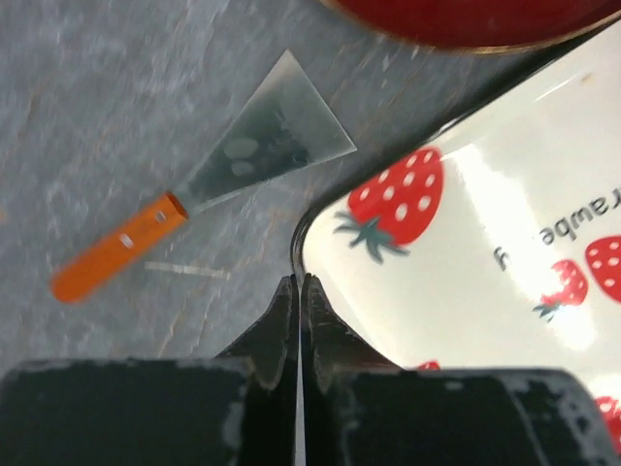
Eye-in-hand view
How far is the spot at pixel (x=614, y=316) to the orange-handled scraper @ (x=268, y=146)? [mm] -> 270
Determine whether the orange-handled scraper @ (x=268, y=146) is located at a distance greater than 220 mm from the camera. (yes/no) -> yes
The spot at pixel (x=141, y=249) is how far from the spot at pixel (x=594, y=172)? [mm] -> 327
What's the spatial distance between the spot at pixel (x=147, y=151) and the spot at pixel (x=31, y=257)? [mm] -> 138
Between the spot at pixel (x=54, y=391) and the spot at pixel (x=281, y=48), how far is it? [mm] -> 293
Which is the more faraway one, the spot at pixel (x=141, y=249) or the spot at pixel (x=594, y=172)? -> spot at pixel (x=141, y=249)
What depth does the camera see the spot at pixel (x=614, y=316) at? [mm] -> 289
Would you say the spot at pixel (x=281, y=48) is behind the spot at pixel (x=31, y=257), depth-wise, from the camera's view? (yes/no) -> no
